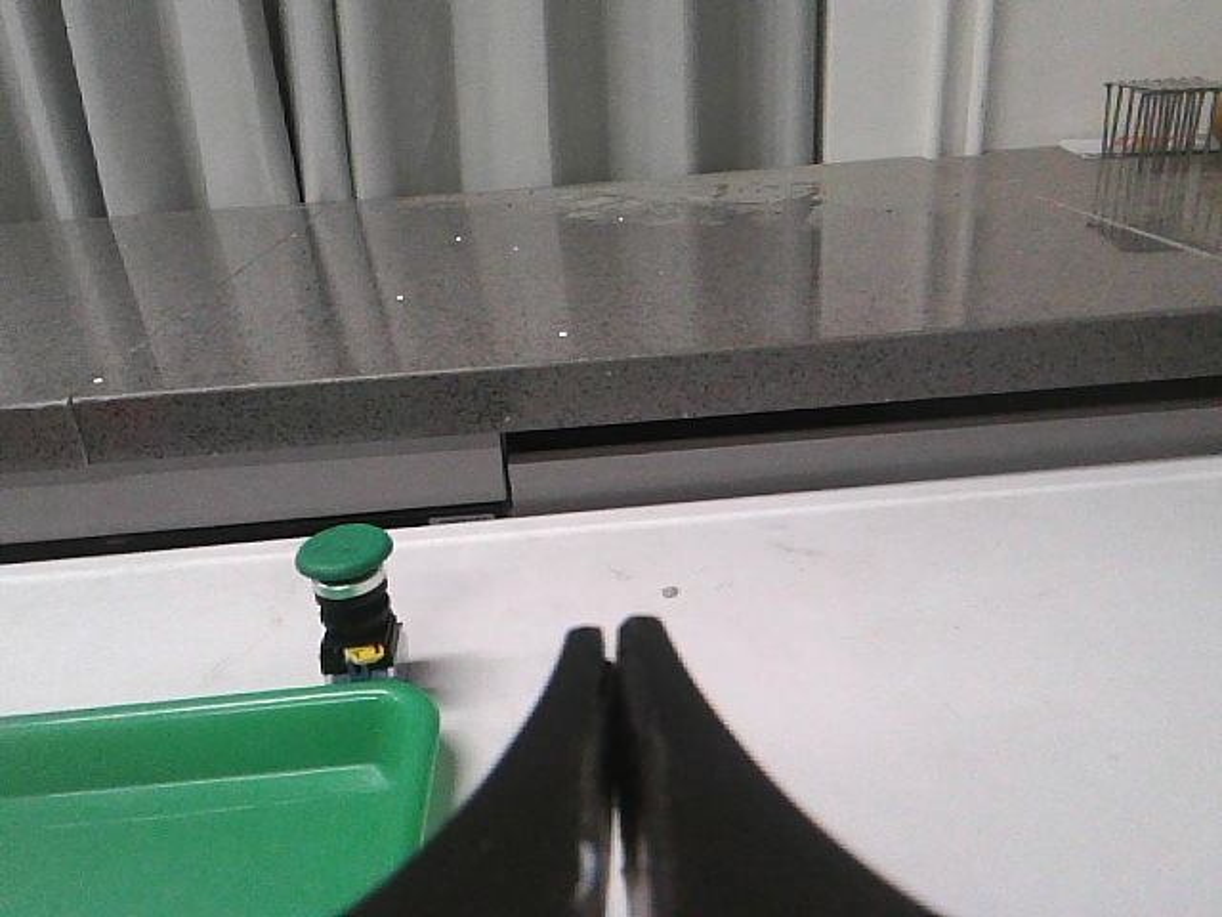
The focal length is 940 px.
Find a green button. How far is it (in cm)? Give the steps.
Position in the image: (350, 553)
Edge pixels: (298, 553), (390, 553)
Apparent size = 390 - 298 = 92 px
Actual size ≈ 3.7 cm
Depth = focal length · actual size / apparent size = 940 · 3.7 / 92 = 37.8 cm
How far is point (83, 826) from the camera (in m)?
0.36
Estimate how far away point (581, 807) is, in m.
0.07
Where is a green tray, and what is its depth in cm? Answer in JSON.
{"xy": [270, 803], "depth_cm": 36.6}
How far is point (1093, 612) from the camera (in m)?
0.45
